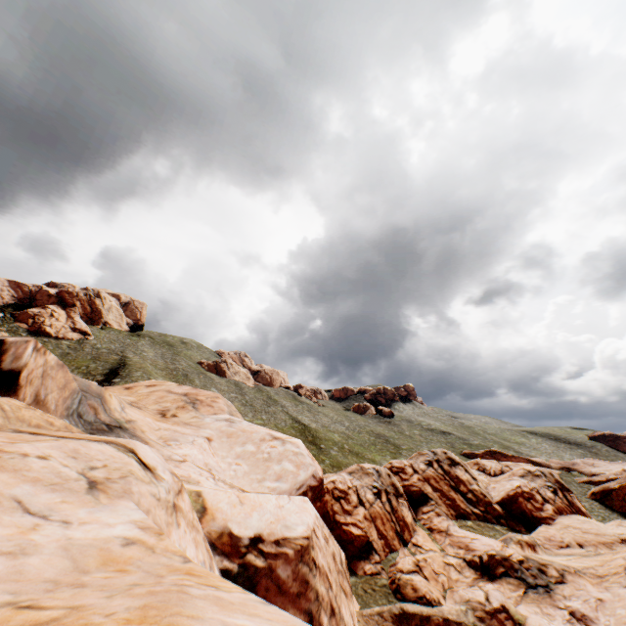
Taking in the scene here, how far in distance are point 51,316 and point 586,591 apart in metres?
102

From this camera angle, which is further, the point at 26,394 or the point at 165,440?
the point at 165,440

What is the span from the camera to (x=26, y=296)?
78750mm

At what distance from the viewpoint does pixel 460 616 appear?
82.3ft

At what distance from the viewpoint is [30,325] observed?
71.6m

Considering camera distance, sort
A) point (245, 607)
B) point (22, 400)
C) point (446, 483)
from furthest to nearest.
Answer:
point (446, 483)
point (22, 400)
point (245, 607)

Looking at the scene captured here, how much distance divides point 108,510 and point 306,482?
13.4 metres

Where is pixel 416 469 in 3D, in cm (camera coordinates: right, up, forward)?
(1586, -2397, 4809)

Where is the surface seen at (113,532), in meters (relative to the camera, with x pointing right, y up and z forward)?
(-3.03, -3.35, 4.77)

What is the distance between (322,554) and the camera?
1102cm

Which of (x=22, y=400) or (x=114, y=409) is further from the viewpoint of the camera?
(x=114, y=409)

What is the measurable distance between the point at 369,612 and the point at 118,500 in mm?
28601

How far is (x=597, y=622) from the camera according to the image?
80.1ft

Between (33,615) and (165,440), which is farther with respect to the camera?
(165,440)

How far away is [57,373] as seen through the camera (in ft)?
39.4

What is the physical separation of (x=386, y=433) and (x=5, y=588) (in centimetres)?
8286

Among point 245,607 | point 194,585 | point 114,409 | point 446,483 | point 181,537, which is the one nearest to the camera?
point 245,607

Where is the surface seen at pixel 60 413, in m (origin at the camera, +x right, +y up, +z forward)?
(-9.71, -3.85, 12.02)

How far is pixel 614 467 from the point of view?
66.8 m

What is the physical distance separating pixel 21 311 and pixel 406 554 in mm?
92327

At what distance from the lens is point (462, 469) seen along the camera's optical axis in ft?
160

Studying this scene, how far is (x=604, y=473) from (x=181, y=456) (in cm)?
8565

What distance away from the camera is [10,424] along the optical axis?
8.26 meters
